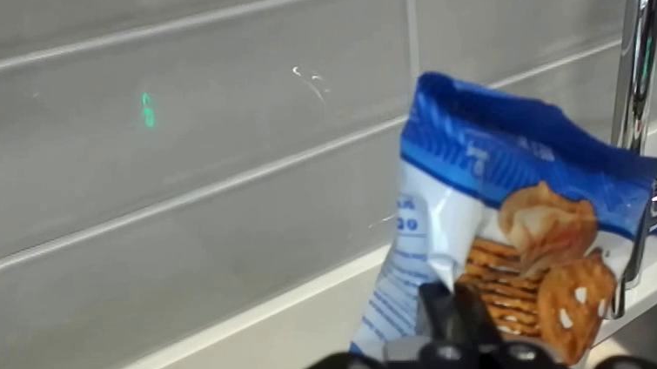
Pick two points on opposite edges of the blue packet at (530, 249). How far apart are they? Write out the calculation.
Physical span ≈ 6.6 cm
Edge pixels: (397, 213), (621, 274)
Apparent span = √((621 − 397)² + (274 − 213)²) = 232 px
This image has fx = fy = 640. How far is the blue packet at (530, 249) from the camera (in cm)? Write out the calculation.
Distance = focal length × physical span ÷ apparent span = 640 × 6.6 ÷ 232 = 18.2 cm
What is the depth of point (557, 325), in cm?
17.3
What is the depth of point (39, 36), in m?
0.342
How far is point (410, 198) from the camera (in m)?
0.169
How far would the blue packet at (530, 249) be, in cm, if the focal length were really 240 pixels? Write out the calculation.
Distance = focal length × physical span ÷ apparent span = 240 × 6.6 ÷ 232 = 6.8 cm
